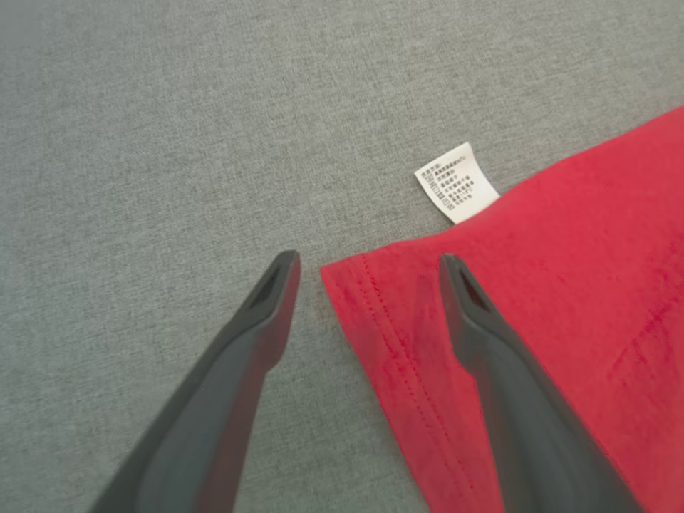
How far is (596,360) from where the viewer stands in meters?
0.133

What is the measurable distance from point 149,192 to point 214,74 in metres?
0.065

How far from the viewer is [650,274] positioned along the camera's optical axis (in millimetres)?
137

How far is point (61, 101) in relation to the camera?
0.553 feet

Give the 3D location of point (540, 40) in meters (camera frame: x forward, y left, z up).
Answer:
(0.160, -0.099, 0.108)

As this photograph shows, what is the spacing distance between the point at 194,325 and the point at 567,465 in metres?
0.131

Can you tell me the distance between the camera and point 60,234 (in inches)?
6.08

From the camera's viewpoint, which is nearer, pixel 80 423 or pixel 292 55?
pixel 80 423

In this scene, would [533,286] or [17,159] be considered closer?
[533,286]

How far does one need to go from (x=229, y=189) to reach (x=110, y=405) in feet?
0.326

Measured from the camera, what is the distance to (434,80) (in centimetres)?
15.8

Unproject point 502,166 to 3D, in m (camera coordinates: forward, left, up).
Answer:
(0.148, -0.071, 0.040)

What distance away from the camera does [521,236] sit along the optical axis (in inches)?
5.59

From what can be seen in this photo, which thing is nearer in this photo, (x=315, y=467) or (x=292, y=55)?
(x=315, y=467)

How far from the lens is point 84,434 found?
13.9 centimetres

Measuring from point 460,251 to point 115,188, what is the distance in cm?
15.4

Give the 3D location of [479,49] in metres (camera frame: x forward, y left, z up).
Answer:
(0.161, -0.067, 0.101)

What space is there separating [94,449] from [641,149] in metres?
0.266

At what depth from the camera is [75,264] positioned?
15.1cm

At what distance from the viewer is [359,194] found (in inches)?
5.85
